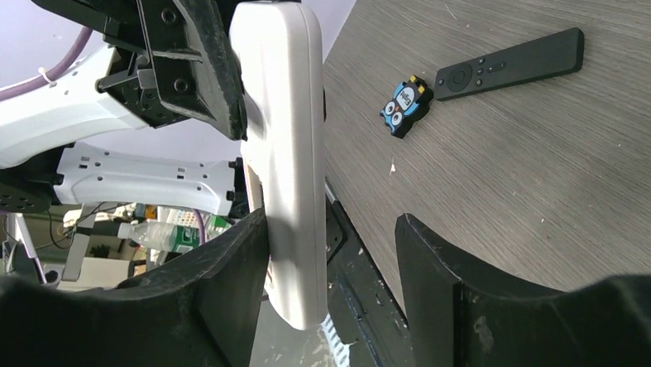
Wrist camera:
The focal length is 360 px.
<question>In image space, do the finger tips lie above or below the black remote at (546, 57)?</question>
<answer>In the 2D image, the finger tips are below the black remote at (546, 57).</answer>
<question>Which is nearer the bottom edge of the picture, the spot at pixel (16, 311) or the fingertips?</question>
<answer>The spot at pixel (16, 311) is closer to the bottom edge than the fingertips.</answer>
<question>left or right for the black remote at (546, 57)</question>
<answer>Confirmed: right.</answer>
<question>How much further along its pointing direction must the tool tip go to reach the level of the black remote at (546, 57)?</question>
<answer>Still 19.6 cm.</answer>
